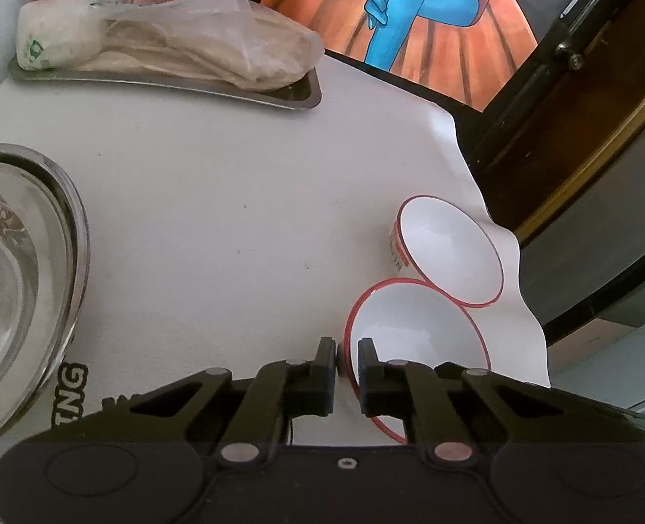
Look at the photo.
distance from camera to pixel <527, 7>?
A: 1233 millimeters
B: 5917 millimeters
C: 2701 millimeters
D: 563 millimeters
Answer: D
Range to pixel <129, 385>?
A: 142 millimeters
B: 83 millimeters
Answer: A
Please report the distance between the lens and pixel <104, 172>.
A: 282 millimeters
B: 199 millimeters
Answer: B
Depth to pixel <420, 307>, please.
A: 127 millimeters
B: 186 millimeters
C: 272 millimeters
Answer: B
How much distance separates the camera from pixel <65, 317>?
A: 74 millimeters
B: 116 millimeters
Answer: B
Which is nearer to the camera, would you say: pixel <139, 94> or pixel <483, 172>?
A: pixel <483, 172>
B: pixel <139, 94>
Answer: B
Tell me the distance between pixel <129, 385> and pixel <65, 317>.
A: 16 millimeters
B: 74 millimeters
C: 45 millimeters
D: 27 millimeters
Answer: C
